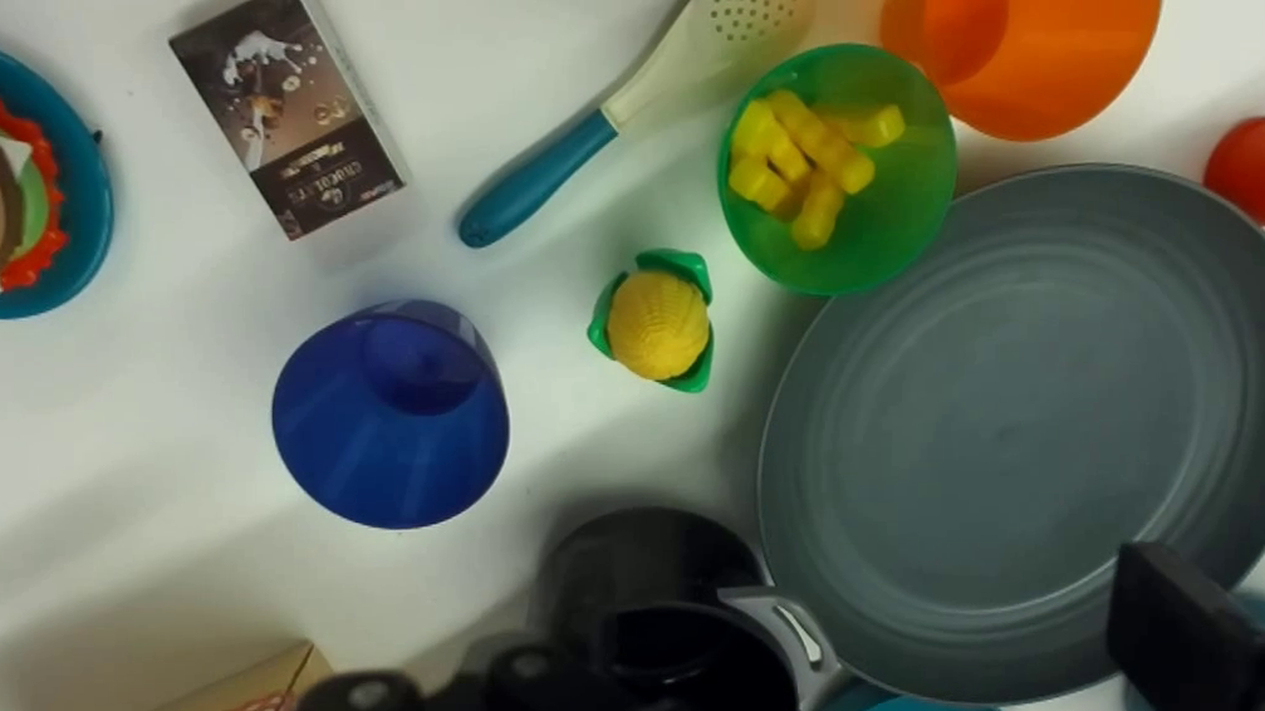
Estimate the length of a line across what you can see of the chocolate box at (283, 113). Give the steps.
Physical span: about 5.1 cm
Endpoints: (229, 143), (355, 75)
Apparent span = sqrt((355 - 229)^2 + (143 - 75)^2) = 143 px
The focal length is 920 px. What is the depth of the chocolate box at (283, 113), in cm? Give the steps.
Depth = focal length * physical span / apparent span = 920 * 5.1 / 143 = 32.8 cm
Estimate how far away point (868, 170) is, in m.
0.330
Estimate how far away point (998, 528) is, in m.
0.443
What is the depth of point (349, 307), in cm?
37.0
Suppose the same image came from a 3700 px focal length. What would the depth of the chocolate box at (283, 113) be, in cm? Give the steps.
Depth = focal length * physical span / apparent span = 3700 * 5.1 / 143 = 132.0 cm
